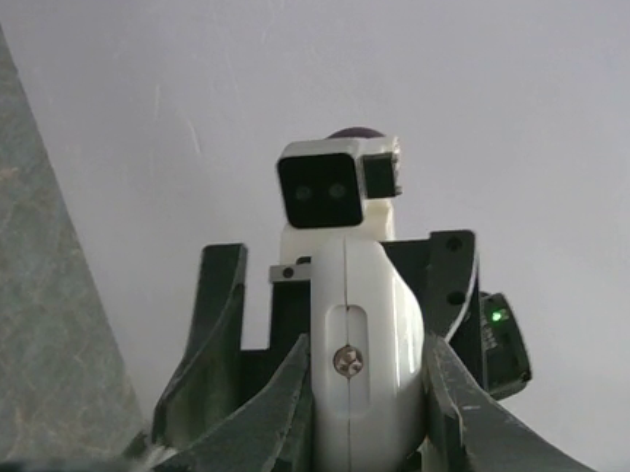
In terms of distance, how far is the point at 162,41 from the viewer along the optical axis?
2.688 ft

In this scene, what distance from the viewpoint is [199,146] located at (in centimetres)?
82.8

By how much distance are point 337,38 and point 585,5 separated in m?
0.323

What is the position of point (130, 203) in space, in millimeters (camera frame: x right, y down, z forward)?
(-232, -41, 833)

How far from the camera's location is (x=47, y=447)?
1.954 feet

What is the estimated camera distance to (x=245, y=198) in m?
0.831

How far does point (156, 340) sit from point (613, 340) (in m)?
0.624

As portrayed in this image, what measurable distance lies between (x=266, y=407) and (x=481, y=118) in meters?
0.767

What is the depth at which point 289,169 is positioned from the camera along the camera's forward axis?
1.051ft

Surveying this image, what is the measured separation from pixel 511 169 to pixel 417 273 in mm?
578

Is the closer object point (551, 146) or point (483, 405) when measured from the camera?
point (483, 405)

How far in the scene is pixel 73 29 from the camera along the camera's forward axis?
2.688 feet

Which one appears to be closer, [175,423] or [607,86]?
[175,423]

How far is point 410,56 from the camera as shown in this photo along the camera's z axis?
2.651 feet

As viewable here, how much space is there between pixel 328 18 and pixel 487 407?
773mm

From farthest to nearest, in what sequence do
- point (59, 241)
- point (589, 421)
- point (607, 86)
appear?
point (589, 421) → point (607, 86) → point (59, 241)

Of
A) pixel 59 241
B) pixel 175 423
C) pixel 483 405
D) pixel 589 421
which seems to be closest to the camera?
pixel 483 405

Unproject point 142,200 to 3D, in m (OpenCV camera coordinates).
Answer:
(-0.218, -0.044, 0.833)

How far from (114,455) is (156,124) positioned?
402mm

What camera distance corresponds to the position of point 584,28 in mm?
792

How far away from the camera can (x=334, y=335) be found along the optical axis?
0.107 meters

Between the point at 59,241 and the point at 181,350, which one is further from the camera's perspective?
the point at 181,350

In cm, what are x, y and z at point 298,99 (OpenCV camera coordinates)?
(-1.9, -17.3, 82.0)
